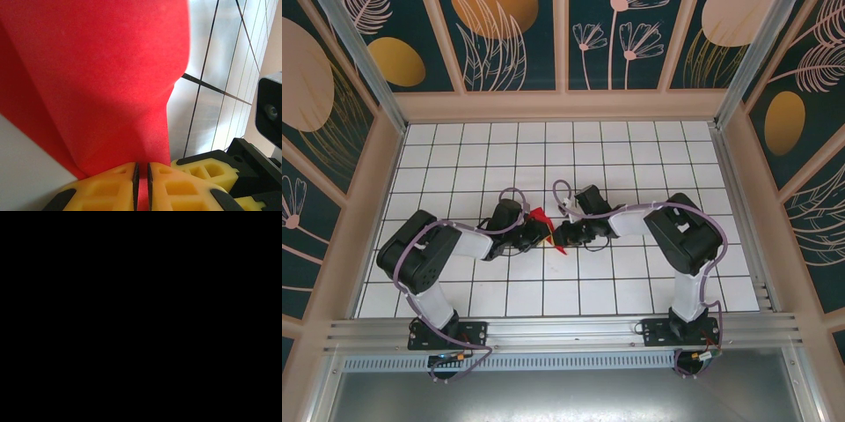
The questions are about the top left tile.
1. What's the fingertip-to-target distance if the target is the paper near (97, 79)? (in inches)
2.2 in
